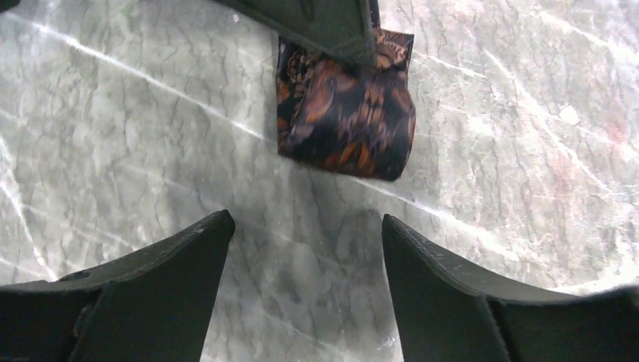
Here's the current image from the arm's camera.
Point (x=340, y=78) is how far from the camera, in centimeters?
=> Its depth is about 13.4 cm.
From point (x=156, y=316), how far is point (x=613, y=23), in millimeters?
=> Approximately 256 mm.
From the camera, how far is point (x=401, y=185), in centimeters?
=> That's 16.1 cm.
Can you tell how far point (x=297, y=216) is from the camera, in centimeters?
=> Depth: 15.6 cm.
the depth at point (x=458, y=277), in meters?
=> It's 0.080 m away.
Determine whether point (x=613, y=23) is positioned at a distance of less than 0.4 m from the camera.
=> Yep
